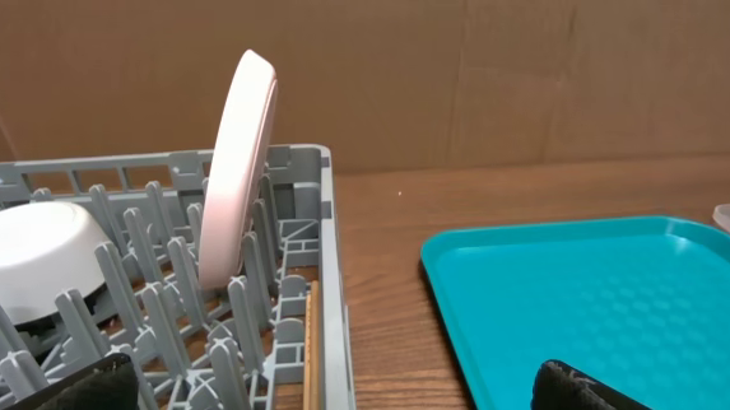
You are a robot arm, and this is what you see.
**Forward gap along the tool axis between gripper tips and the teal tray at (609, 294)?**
22.3 centimetres

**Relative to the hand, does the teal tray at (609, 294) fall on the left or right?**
Right

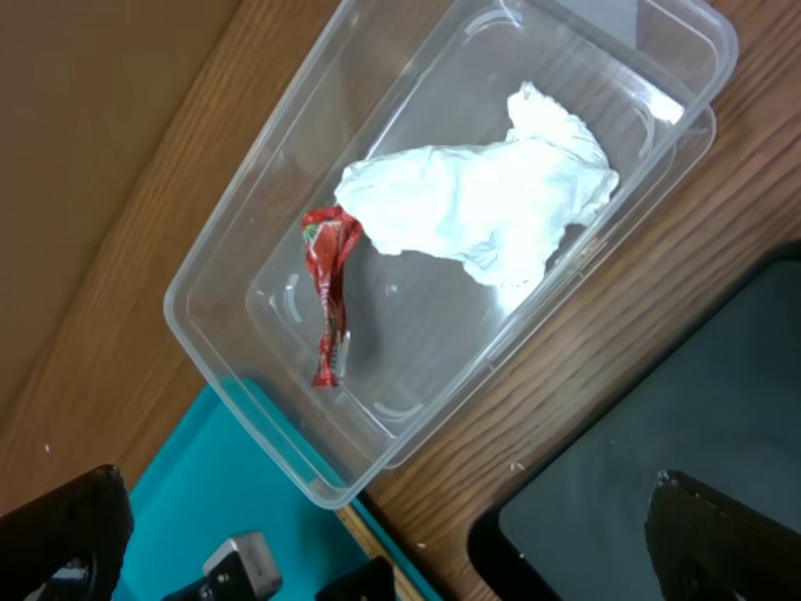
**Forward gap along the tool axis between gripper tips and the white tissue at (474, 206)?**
26.1 centimetres

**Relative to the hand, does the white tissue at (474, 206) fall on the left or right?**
Right

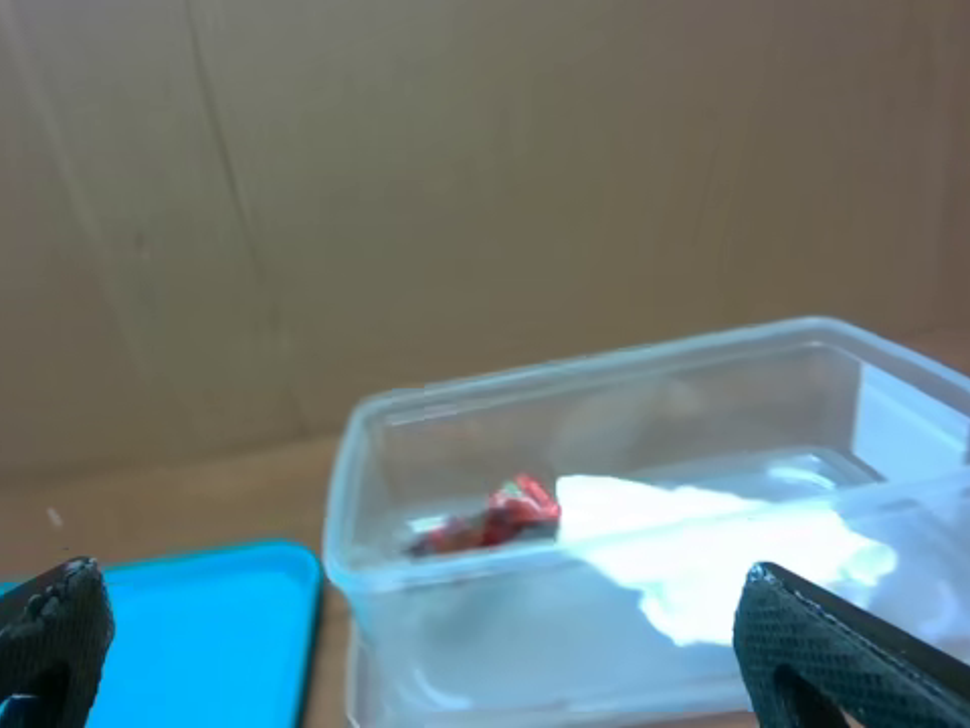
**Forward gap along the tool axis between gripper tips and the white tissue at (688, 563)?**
15.4 centimetres

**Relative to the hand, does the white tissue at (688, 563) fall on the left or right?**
Right

